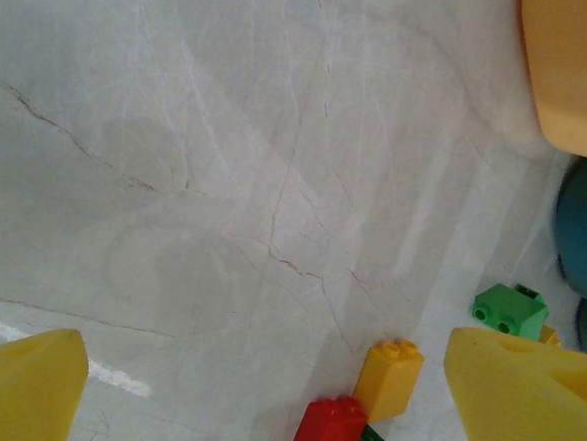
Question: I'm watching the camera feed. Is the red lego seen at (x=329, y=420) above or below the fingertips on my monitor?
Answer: Below.

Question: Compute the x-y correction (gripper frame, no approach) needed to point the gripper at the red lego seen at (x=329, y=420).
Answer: 3.4 cm right / 11.5 cm down.

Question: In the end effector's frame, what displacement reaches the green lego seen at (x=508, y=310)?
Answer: 15.8 cm right / 10.2 cm down / 12.8 cm forward.

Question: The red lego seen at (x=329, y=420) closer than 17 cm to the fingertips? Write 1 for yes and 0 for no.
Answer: 1

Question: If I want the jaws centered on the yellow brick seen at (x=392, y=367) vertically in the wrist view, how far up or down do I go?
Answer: 10.0 cm down.

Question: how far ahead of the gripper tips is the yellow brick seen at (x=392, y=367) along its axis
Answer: 8.1 cm.

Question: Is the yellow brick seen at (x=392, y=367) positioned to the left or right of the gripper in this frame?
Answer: Right.

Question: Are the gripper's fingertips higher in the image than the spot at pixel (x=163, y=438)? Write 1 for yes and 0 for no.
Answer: 1.

